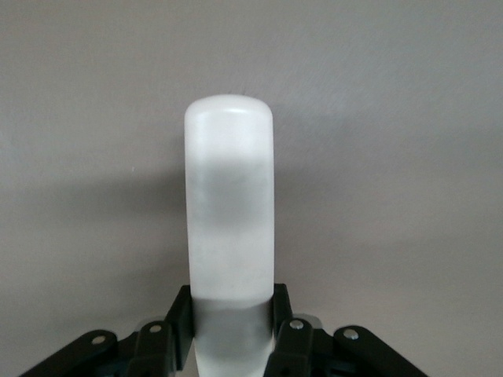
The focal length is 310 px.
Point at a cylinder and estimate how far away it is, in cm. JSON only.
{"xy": [229, 155], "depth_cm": 12.9}
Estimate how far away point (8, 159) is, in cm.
20.1
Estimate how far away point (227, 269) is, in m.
0.134
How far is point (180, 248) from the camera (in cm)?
21.0
